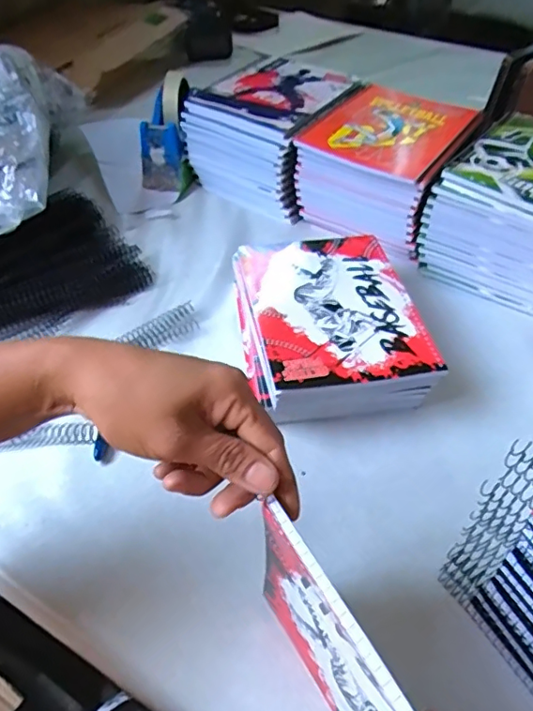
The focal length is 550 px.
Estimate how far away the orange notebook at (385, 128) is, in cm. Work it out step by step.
Edge pixels: (294, 142), (477, 112)
Physical size ≈ 21.9 cm
Size in the image = √((477 - 294)² + (142 - 112)²) = 185 px
Depth = focal length × physical size / size in the image = 550 × 21.9 / 185 = 65.1 cm
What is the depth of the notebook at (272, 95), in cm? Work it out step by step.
Edge pixels: (185, 107), (359, 84)
Physical size ≈ 22.6 cm
Size in the image = √((359 - 185)² + (107 - 84)²) = 176 px
Depth = focal length × physical size / size in the image = 550 × 22.6 / 176 = 70.6 cm
